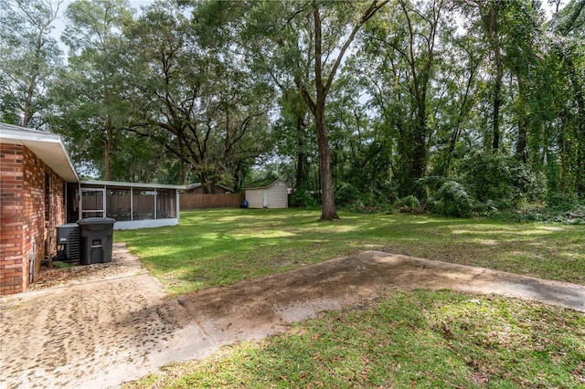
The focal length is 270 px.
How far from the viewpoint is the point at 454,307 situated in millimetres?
2904

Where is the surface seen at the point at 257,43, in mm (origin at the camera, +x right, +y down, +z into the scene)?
(-1510, -6492, 11586)

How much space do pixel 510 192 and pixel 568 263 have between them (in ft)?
28.6

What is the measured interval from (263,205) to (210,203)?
4.97 metres

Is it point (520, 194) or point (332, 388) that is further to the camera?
point (520, 194)

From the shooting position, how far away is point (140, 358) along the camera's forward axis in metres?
2.18

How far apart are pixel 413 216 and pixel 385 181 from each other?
700 centimetres

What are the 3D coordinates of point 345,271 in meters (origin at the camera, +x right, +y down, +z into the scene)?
(0.87, 1.26, 4.41)

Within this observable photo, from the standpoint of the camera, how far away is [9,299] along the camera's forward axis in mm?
3510

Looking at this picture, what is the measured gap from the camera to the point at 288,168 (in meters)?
27.1

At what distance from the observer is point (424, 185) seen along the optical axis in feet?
49.8

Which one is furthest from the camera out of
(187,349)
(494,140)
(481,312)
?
(494,140)

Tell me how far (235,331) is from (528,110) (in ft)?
47.1

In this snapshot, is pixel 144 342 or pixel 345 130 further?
pixel 345 130

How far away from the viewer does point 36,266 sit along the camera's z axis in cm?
456

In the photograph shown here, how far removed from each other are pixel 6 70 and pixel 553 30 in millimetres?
28217

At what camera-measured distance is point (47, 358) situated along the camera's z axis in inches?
86.7

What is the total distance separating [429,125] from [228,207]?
1758 cm

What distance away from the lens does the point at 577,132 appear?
35.2 ft

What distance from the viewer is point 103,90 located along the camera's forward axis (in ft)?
58.6

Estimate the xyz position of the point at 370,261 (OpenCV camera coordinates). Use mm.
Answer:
(1456, 1252, 5031)

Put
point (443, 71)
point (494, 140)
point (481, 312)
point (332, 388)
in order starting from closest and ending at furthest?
point (332, 388), point (481, 312), point (494, 140), point (443, 71)
